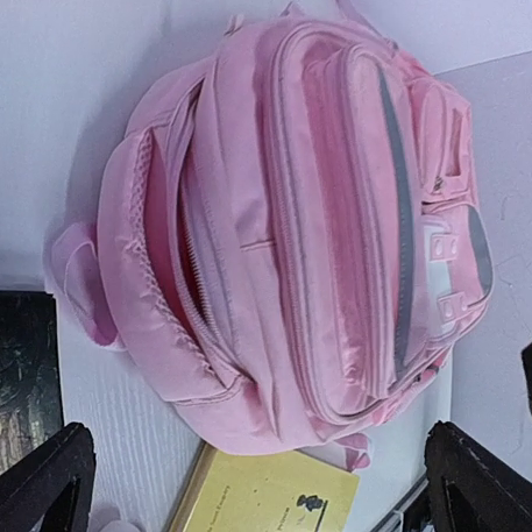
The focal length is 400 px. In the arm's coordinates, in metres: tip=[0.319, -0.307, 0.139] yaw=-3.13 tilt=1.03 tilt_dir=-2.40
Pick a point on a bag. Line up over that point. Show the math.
Bag: at (283, 259)
Spot straight below the gripper: (62, 376)
Offset right in the image: about 0.069 m
Offset up in the image: about 0.060 m
Image right, in the arm's axes = (cos(yaw), sin(yaw)) = (cos(-3.13), sin(-3.13)) = (-1.000, -0.012)
Image up, in the arm's axes = (-sin(yaw), cos(yaw)) = (0.012, -1.000)
Move = offset right * image right + offset up * image up = 0.069 * (-1.000, -0.012) + 0.060 * (0.012, -1.000) = (-0.068, -0.061) m
Goal = tip + move = (0.319, -0.307) + (-0.068, -0.061) = (0.251, -0.368) m
Distance to move = sqrt((-0.068)^2 + (-0.061)^2) = 0.091 m
Lined up already (within 0.02 m)? 0.091 >= 0.02, so no
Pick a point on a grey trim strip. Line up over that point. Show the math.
Grey trim strip: at (392, 122)
Spot straight below the gripper: (62, 376)
Offset right in the image: about 0.123 m
Offset up in the image: about 0.141 m
Image right, in the arm's axes = (cos(yaw), sin(yaw)) = (cos(-3.13), sin(-3.13)) = (-1.000, -0.012)
Image up, in the arm's axes = (-sin(yaw), cos(yaw)) = (0.012, -1.000)
Move = offset right * image right + offset up * image up = 0.123 * (-1.000, -0.012) + 0.141 * (0.012, -1.000) = (-0.121, -0.142) m
Goal = tip + move = (0.319, -0.307) + (-0.121, -0.142) = (0.198, -0.449) m
Distance to move = sqrt((-0.121)^2 + (-0.142)^2) = 0.187 m
Lined up already (within 0.02 m)? 0.187 >= 0.02, so no
